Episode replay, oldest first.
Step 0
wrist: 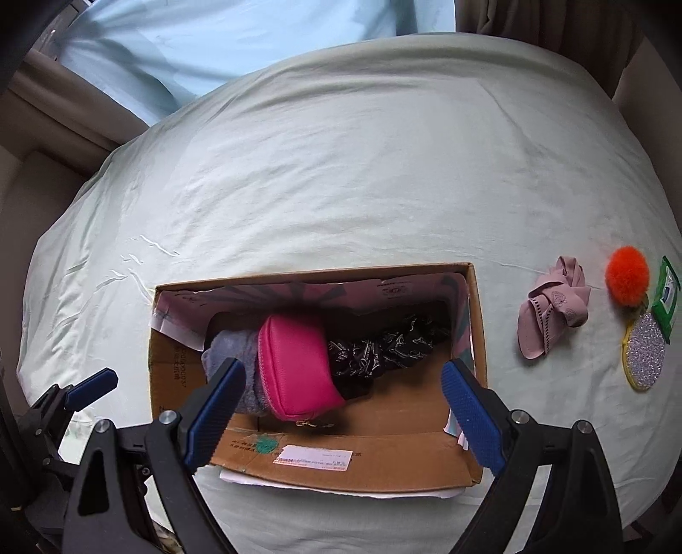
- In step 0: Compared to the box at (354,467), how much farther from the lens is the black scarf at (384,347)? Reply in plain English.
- Approximately 0.051m.
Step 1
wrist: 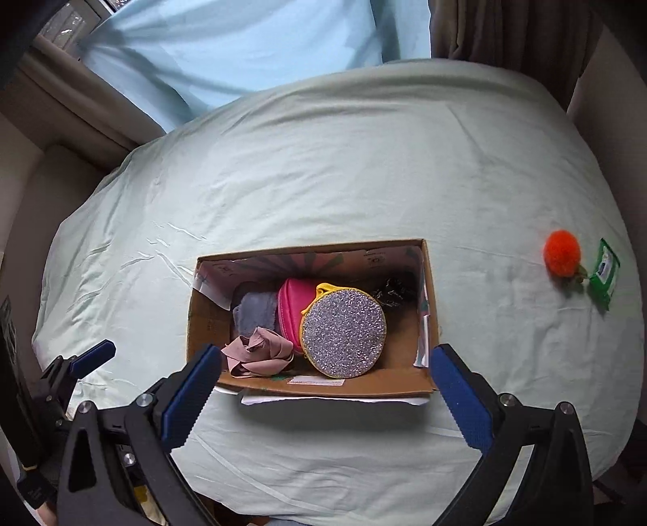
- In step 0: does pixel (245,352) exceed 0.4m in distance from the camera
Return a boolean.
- False
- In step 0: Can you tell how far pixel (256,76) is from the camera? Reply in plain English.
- I'd say 0.407m.
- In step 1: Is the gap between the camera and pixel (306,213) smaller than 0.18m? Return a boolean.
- False
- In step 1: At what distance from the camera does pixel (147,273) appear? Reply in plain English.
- 0.503m or so.
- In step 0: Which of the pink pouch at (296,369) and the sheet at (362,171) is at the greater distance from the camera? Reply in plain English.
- the sheet
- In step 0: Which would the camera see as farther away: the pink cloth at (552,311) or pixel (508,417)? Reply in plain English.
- I'd go with the pink cloth at (552,311).
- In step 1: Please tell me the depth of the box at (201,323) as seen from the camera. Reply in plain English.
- Its depth is about 0.327m.
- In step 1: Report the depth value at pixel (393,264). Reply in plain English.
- The depth is 0.303m.
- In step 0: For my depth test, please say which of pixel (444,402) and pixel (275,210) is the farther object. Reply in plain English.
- Pixel (275,210), I'd say.
